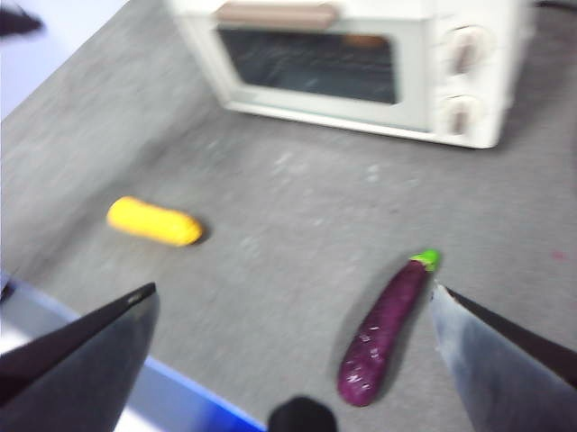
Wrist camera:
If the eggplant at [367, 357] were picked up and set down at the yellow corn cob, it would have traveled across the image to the left.
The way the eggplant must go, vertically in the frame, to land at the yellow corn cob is up.
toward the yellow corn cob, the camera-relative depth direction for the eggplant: farther
